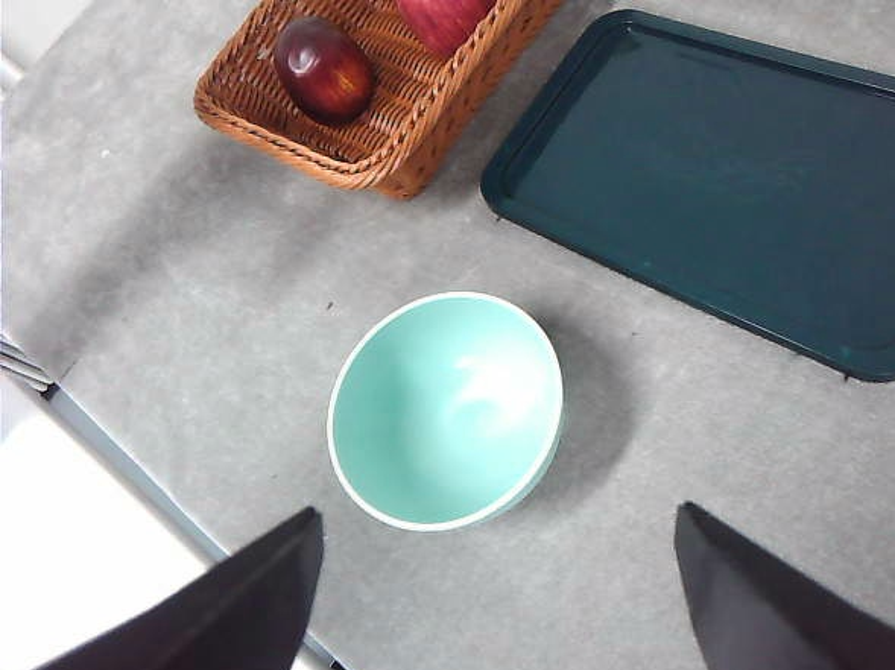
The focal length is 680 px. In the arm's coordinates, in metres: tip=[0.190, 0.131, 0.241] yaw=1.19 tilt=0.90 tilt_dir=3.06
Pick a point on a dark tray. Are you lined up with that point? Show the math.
Dark tray: at (745, 184)
Spot straight below the gripper: (667, 642)
Offset right in the picture ~ 0.069 m
Offset up in the picture ~ 0.230 m
Picture right, in the arm's axes = (cos(yaw), sin(yaw)) = (cos(1.19), sin(1.19)) = (0.372, 0.928)
Picture up, in the arm's axes = (-sin(yaw), cos(yaw)) = (-0.928, 0.372)
Move = offset right * picture right + offset up * picture up = 0.069 * (0.372, 0.928) + 0.230 * (-0.928, 0.372) = (-0.188, 0.150) m
Goal = tip + move = (0.190, 0.131) + (-0.188, 0.150) = (0.002, 0.281) m
Distance to move = sqrt((-0.188)**2 + 0.150**2) = 0.241 m
Lined up (within 0.02 m)? 0.241 >= 0.02, so no
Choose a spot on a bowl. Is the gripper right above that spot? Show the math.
Bowl: at (445, 409)
Spot straight below the gripper: (667, 642)
Offset right in the picture ~ -0.107 m
Offset up in the picture ~ 0.122 m
Picture right, in the arm's axes = (cos(yaw), sin(yaw)) = (cos(1.19), sin(1.19)) = (0.372, 0.928)
Picture up, in the arm's axes = (-sin(yaw), cos(yaw)) = (-0.928, 0.372)
Move = offset right * picture right + offset up * picture up = -0.107 * (0.372, 0.928) + 0.122 * (-0.928, 0.372) = (-0.153, -0.054) m
Goal = tip + move = (0.190, 0.131) + (-0.153, -0.054) = (0.037, 0.077) m
Distance to move = sqrt((-0.153)**2 + (-0.054)**2) = 0.162 m
Lined up (within 0.02 m)? 0.162 >= 0.02, so no
